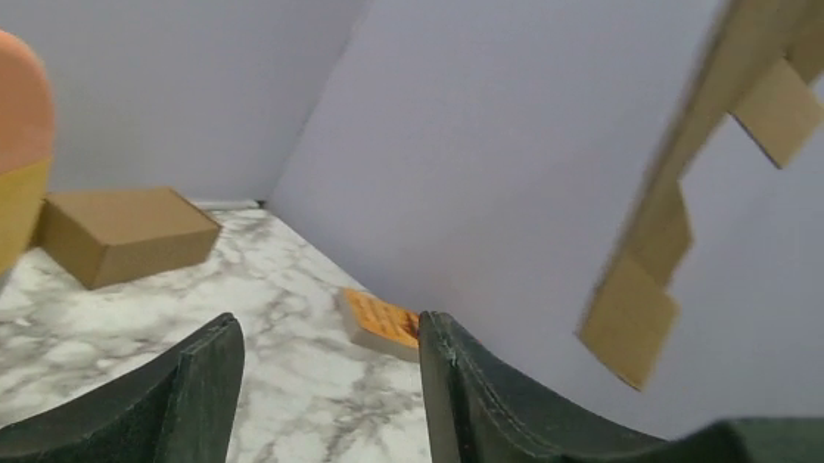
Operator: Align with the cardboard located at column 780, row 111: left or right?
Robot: Right.
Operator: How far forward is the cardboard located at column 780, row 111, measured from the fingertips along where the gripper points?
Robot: 0.145 meters.
